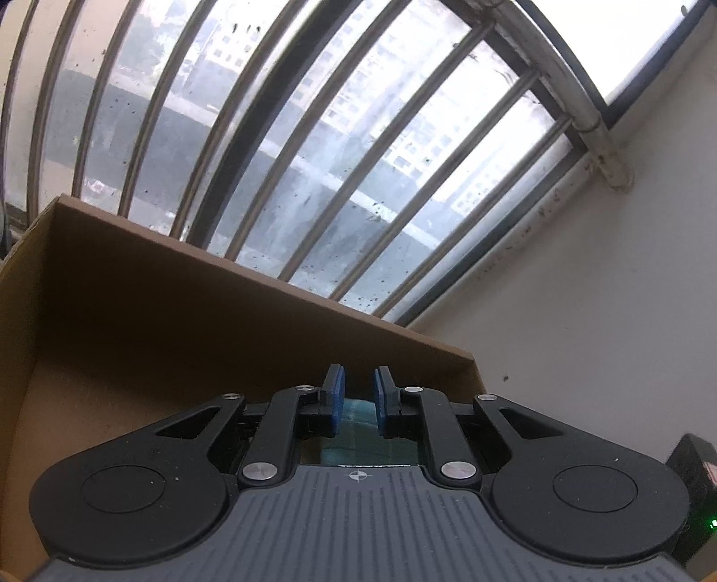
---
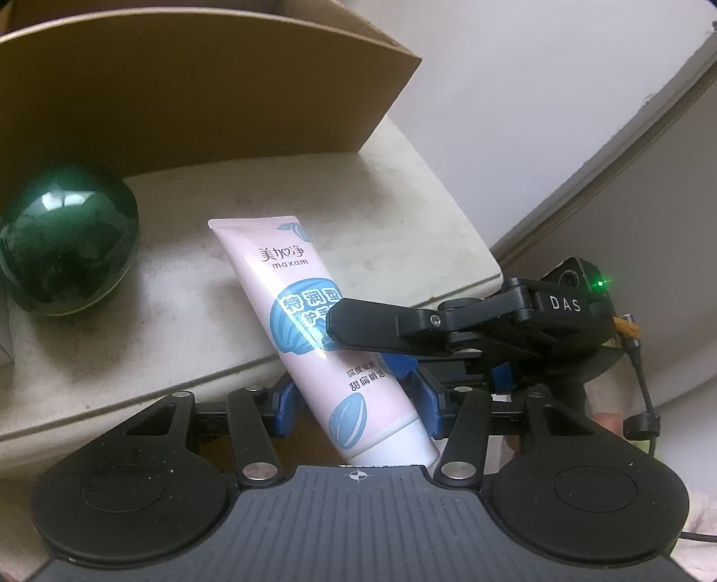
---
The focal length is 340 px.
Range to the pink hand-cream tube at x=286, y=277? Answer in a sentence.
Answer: From the lens, the pink hand-cream tube at x=286, y=277 is about 5.2 inches away.
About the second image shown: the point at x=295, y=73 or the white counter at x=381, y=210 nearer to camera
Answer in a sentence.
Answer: Looking at the point at x=295, y=73 and the white counter at x=381, y=210, what sits nearer the lens is the point at x=295, y=73.
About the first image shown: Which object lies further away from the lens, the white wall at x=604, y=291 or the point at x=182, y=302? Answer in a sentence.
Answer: As for the white wall at x=604, y=291 and the point at x=182, y=302, the farther away is the white wall at x=604, y=291.
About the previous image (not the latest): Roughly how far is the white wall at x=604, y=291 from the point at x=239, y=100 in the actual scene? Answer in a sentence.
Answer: Measured in 3D, the distance from the white wall at x=604, y=291 to the point at x=239, y=100 is 28.6 inches.
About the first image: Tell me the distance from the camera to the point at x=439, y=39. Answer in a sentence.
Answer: The point at x=439, y=39 has a depth from the camera of 14.0 inches.
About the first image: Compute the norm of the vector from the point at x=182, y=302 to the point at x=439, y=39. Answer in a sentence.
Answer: The point at x=182, y=302 and the point at x=439, y=39 are 17.8 inches apart.
